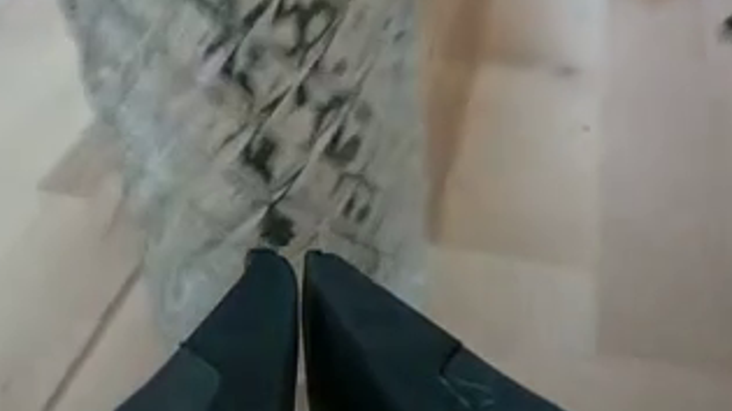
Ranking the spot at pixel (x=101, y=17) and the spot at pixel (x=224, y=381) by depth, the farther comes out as the spot at pixel (x=101, y=17).
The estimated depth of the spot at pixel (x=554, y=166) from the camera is 19.1 centimeters.
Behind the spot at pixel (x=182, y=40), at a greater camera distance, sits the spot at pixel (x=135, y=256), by 5.8 centimeters.
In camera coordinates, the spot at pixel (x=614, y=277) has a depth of 16.2 centimeters.
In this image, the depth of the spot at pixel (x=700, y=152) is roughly 19.3 centimeters.
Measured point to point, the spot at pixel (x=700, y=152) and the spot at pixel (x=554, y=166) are 3.4 centimeters apart.
